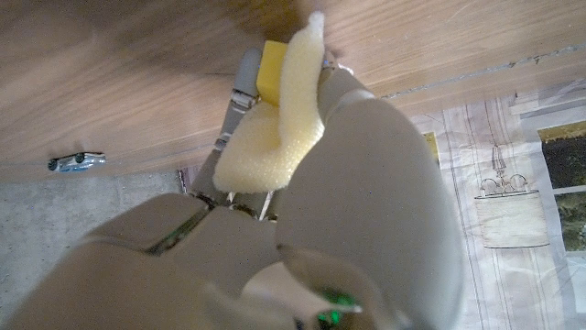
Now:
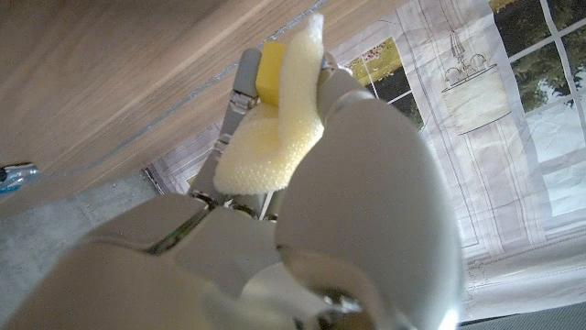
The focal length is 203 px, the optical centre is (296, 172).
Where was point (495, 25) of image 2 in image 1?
[543, 153]
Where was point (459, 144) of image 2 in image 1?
[484, 257]
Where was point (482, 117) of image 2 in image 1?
[514, 238]
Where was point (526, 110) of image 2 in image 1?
[567, 248]
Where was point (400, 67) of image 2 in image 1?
[436, 161]
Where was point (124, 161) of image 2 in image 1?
[167, 163]
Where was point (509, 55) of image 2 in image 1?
[554, 186]
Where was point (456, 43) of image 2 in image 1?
[497, 157]
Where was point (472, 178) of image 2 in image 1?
[494, 299]
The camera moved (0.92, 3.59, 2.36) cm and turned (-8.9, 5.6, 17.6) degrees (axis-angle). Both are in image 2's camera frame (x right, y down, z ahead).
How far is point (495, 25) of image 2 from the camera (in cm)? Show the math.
Same point in image 1: (543, 153)
Lens distortion: small, but non-square pixels can throw off triangulation
Estimated depth ≈ 43.6 cm
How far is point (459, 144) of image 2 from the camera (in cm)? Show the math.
Same point in image 1: (484, 257)
Lens distortion: small, but non-square pixels can throw off triangulation
Estimated depth ≈ 50.1 cm
